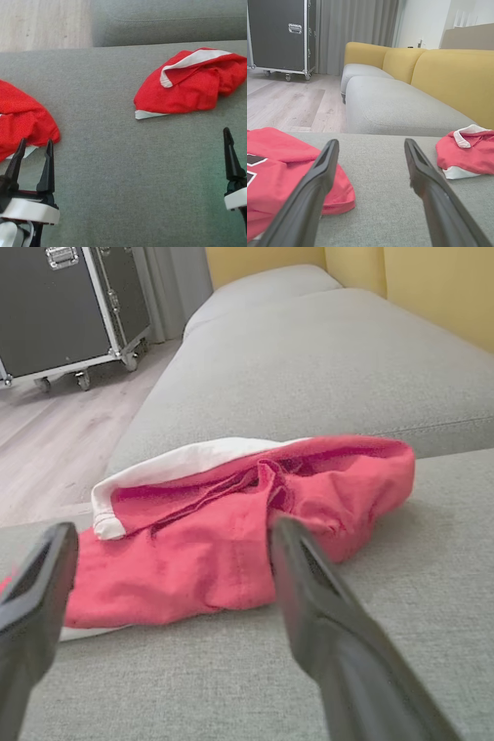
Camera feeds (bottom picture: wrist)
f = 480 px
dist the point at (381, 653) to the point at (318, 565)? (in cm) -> 2.3 cm
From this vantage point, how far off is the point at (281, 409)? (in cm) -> 62.0 cm
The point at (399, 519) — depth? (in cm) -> 32.2 cm
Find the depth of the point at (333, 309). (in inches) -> 43.9 in
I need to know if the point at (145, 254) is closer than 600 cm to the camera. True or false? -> True
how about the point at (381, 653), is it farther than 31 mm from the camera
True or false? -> True
